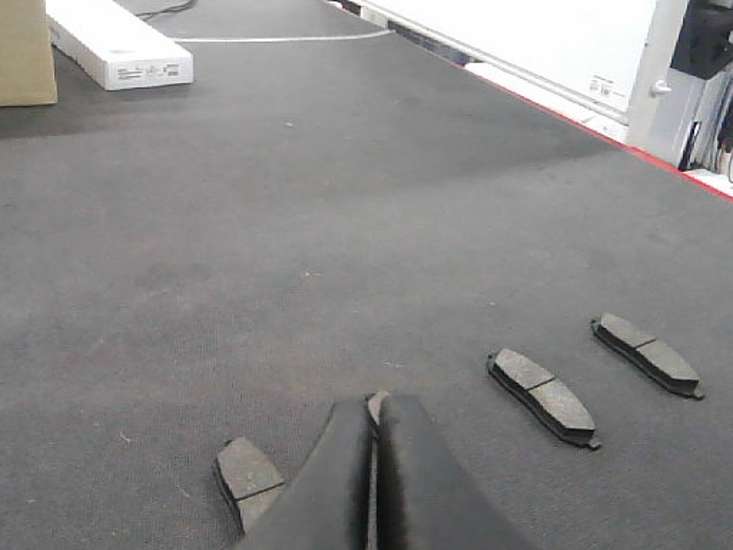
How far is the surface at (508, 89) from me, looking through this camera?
Roughly 1.299 meters.
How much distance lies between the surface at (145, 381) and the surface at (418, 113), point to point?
Roughly 0.739 meters.
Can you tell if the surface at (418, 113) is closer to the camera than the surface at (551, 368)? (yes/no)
No.
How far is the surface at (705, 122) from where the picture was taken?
Roughly 1.638 meters.
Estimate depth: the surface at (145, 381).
Roughly 0.531 meters.
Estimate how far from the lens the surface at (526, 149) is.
Roughly 1.038 meters.
